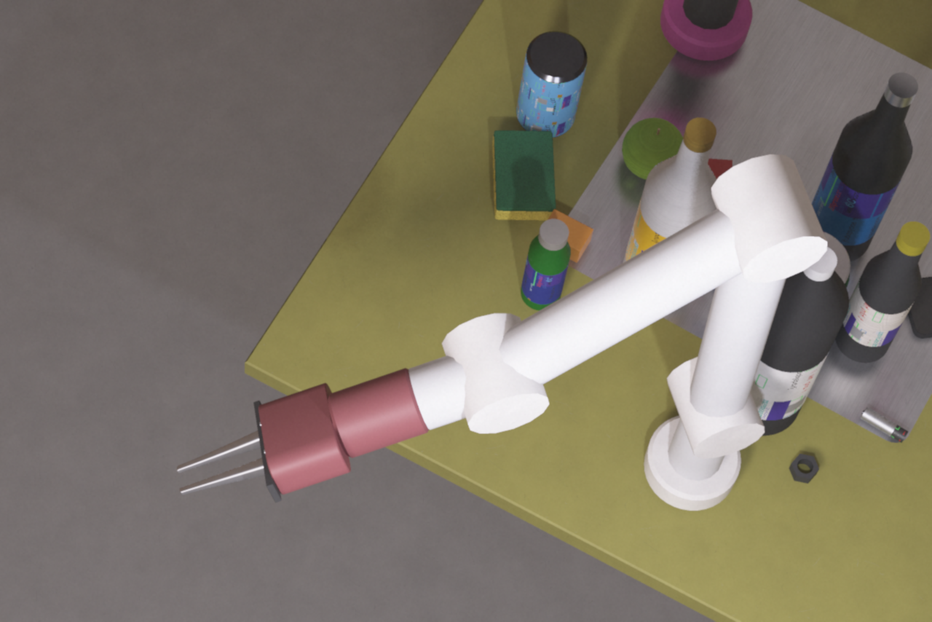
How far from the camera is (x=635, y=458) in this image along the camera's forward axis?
239.8 centimetres

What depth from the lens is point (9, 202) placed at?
3.52 metres

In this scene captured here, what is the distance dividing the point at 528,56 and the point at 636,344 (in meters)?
0.33

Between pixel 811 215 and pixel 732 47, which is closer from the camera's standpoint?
pixel 811 215

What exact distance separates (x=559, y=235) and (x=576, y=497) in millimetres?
270

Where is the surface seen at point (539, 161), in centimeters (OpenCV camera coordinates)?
(8.1, -16.3, 252.2)

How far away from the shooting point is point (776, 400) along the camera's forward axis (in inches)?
92.14

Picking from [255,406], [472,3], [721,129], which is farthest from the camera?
[472,3]

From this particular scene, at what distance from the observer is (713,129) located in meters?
2.23

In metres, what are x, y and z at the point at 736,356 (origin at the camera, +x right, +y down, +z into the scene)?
(0.245, 0.041, 2.087)

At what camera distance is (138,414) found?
3376mm

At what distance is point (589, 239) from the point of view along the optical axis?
249.5 cm

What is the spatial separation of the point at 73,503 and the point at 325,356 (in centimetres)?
99.9

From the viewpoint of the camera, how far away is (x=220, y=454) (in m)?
2.04

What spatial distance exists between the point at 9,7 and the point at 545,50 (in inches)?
57.77

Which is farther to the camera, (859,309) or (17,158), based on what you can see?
(17,158)

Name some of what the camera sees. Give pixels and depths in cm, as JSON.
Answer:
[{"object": "can", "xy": [551, 83], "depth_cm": 246.2}, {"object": "sponge", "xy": [523, 175], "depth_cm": 251.2}]

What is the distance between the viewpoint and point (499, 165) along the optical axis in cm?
251.5
